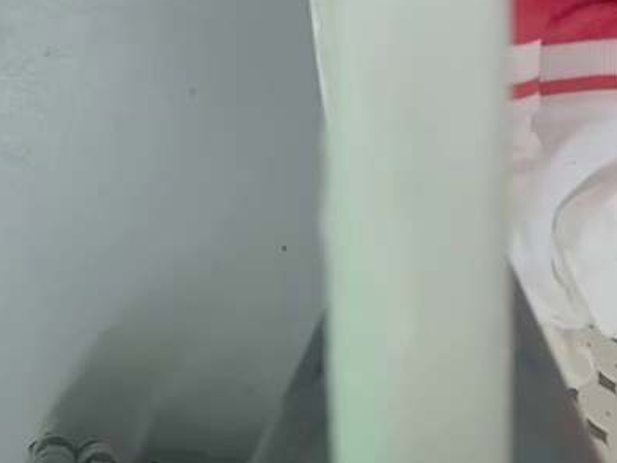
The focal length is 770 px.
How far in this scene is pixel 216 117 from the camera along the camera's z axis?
43.2 cm

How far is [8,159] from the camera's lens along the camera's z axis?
42.4 centimetres

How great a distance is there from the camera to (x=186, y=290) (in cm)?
47.4

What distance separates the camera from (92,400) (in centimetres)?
49.0

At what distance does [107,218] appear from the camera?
44.9 cm

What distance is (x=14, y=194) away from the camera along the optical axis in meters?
0.43

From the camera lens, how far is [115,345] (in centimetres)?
48.0

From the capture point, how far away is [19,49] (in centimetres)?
40.5

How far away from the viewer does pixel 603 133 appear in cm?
19.3
